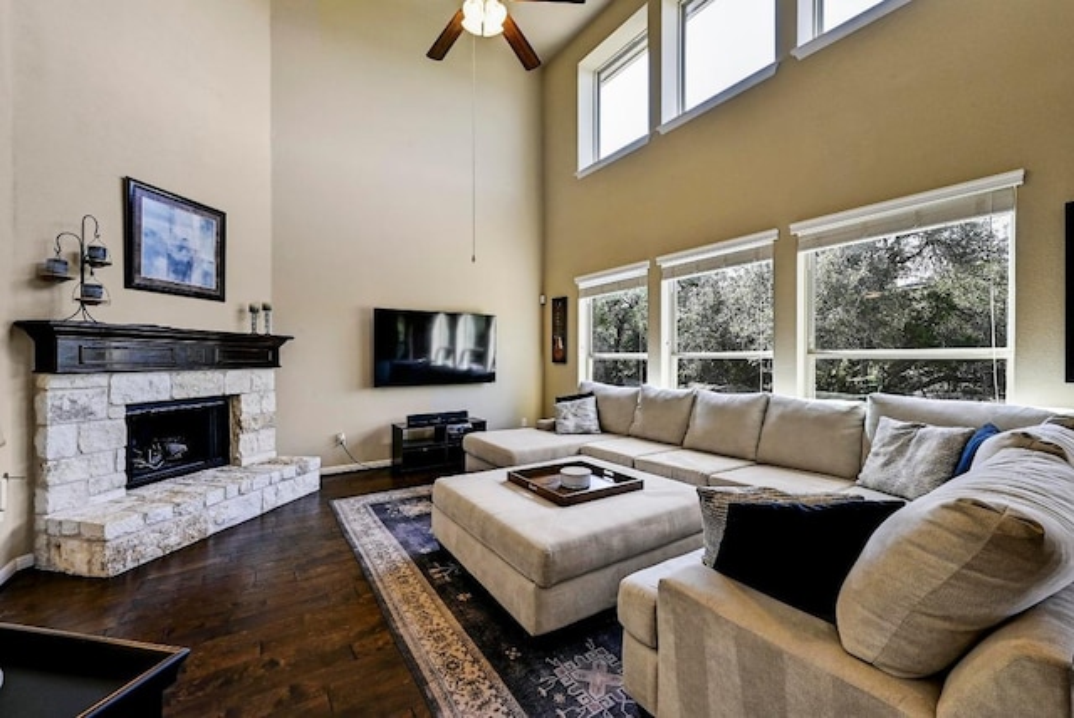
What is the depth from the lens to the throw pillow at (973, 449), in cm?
213.5
